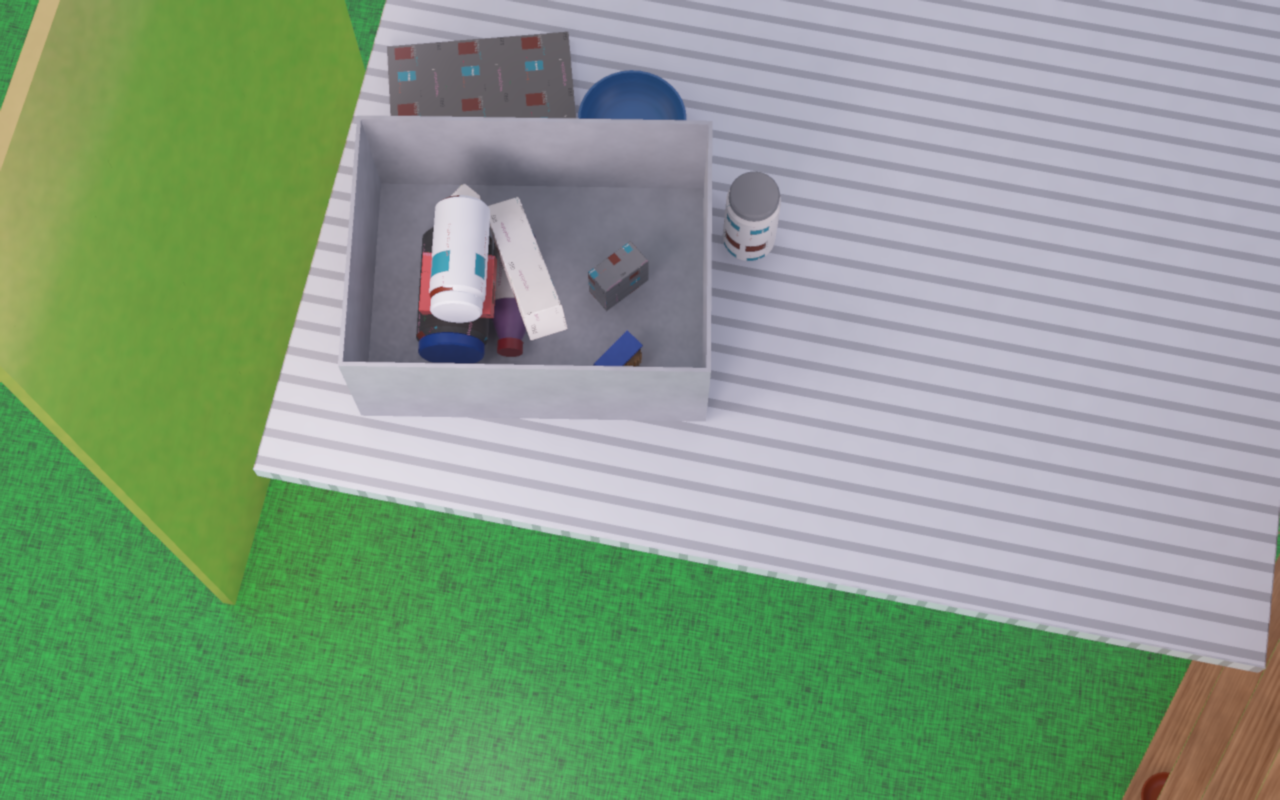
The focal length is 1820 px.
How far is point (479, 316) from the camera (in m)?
2.021
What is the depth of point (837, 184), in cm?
221.0
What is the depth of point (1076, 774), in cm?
283.9
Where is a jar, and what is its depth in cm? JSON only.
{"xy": [751, 216], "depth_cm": 206.0}
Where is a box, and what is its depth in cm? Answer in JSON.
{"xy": [526, 269], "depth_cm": 202.3}
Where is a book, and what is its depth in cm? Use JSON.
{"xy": [483, 78], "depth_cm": 224.5}
